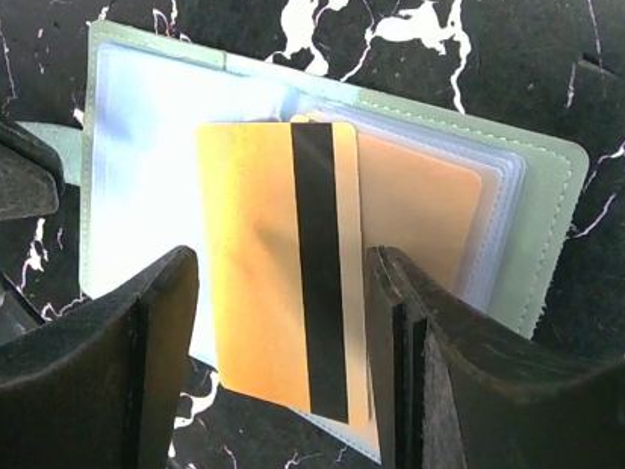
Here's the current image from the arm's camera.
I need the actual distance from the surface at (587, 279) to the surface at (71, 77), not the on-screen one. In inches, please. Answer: Approximately 7.1 inches.
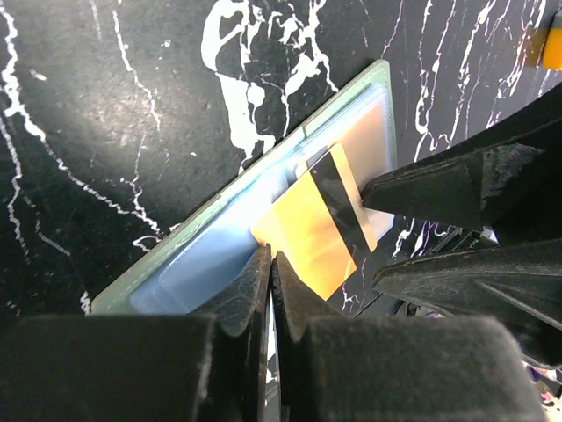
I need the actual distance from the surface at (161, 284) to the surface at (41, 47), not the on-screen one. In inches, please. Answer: Approximately 3.0 inches.
